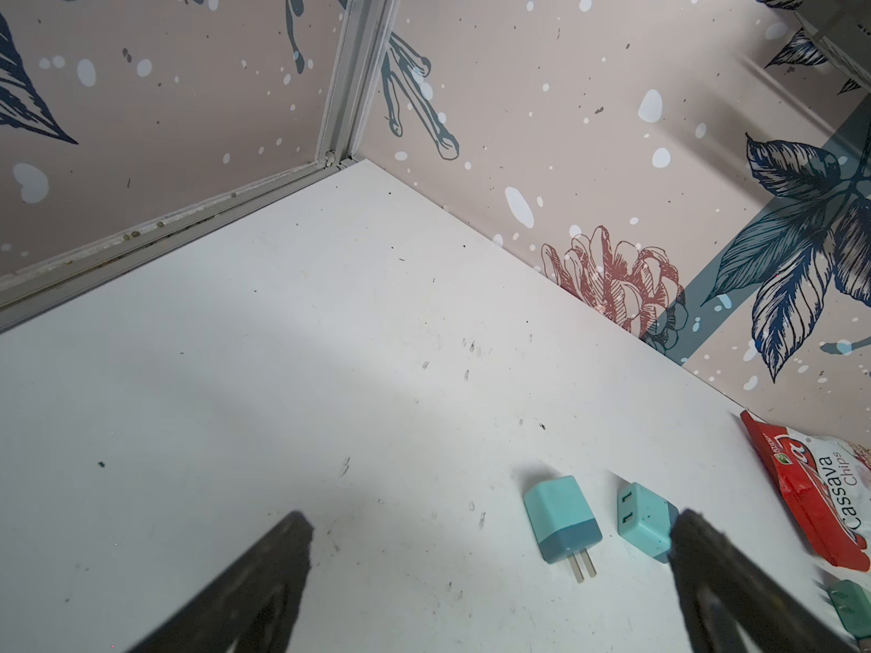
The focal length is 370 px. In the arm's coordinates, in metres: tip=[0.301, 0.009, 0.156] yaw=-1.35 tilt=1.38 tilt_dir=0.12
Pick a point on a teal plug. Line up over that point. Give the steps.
Teal plug: at (562, 518)
Where the gripper would land: below the picture
Error right in the picture: about 0.125 m
Error up in the picture: about 0.076 m
Picture right, in the arm's axes = (cos(yaw), sin(yaw)) = (cos(-1.35), sin(-1.35)) = (0.219, -0.976)
Picture up, in the arm's axes = (-sin(yaw), cos(yaw)) = (0.976, 0.219)
Move = error right * picture right + error up * picture up = 0.125 * (0.219, -0.976) + 0.076 * (0.976, 0.219) = (0.102, -0.105) m
Goal = tip + move = (0.301, 0.009) + (0.102, -0.105) = (0.403, -0.096) m
Distance to move = sqrt(0.102^2 + (-0.105)^2) = 0.146 m
Lined up already (within 0.02 m)? 0.146 >= 0.02, so no
